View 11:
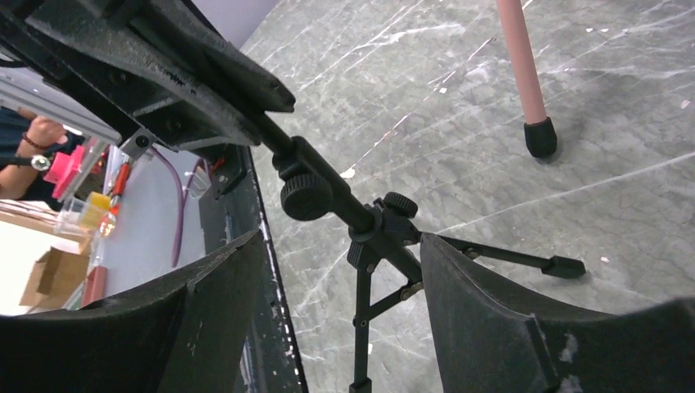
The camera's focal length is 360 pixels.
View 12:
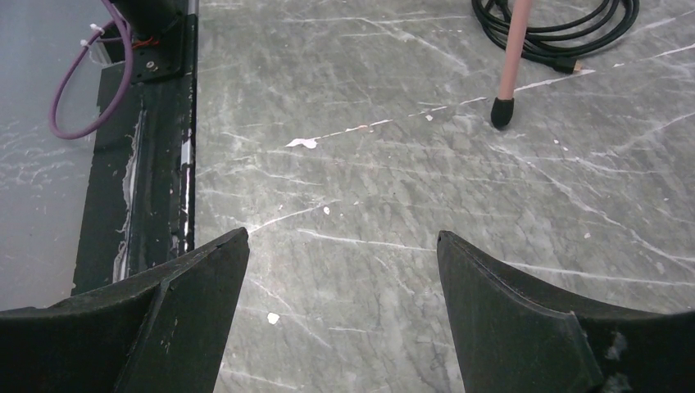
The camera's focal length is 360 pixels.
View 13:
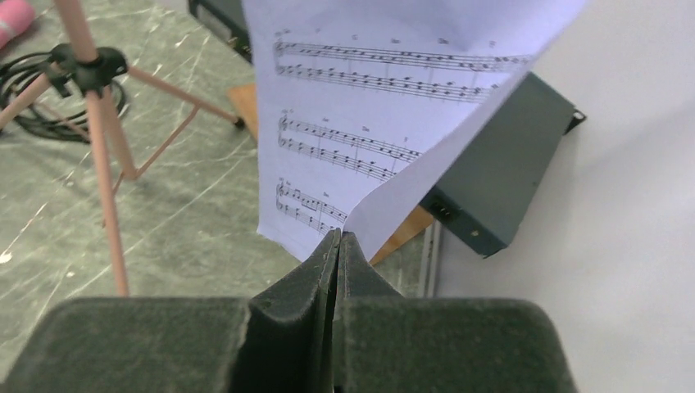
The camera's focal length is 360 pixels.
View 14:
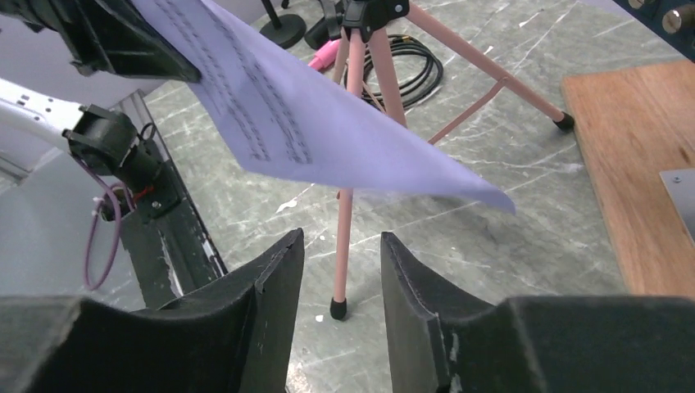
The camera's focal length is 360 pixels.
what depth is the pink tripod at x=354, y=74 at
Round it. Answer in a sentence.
From the viewpoint of this photo, the pink tripod at x=354, y=74 is 0.30 m away.
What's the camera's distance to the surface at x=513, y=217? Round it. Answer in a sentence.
The distance between the lens and the surface at x=513, y=217 is 0.43 m.
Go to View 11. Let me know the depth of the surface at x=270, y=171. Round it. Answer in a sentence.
Looking through the camera, the surface at x=270, y=171 is about 0.49 m away.
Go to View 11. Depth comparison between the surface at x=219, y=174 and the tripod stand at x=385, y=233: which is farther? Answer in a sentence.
When the surface at x=219, y=174 and the tripod stand at x=385, y=233 are compared by camera distance, the farther is the surface at x=219, y=174.
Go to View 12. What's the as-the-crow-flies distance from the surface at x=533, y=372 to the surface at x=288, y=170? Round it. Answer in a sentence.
The direct distance between the surface at x=533, y=372 and the surface at x=288, y=170 works out to 0.32 m.
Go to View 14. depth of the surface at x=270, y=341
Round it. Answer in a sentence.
Relative to the camera, the surface at x=270, y=341 sits at a depth of 0.09 m.
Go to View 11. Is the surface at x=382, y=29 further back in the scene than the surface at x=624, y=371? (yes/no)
Yes.
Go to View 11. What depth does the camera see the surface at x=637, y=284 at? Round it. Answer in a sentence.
The distance between the camera and the surface at x=637, y=284 comes out to 0.20 m.
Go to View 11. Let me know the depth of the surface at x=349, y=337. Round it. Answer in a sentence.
Along the camera's viewing axis, the surface at x=349, y=337 is 0.30 m out.
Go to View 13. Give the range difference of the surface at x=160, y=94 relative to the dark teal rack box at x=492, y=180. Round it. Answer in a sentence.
The additional distance from the camera to the surface at x=160, y=94, beyond the dark teal rack box at x=492, y=180, is 0.28 m.
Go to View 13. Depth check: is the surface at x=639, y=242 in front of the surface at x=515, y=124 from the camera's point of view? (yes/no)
Yes.
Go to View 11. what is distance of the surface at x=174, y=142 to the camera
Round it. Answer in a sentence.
Seen from the camera, the surface at x=174, y=142 lies at a depth of 0.17 m.
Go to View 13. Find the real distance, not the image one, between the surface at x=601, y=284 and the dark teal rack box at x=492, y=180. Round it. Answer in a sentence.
Taking depth into account, the surface at x=601, y=284 and the dark teal rack box at x=492, y=180 are 0.17 m apart.
